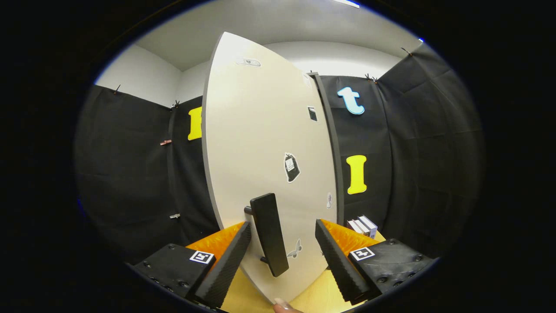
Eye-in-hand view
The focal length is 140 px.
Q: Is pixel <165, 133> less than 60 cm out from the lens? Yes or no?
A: no
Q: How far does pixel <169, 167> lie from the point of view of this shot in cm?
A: 92.0 cm
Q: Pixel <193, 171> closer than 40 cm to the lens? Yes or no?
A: no
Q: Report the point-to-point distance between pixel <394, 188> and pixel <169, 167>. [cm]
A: 185.6 cm
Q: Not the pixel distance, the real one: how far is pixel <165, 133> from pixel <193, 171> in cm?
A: 54.0 cm
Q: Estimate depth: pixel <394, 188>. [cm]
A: 86.8 cm
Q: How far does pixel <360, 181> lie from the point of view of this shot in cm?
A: 93.6 cm
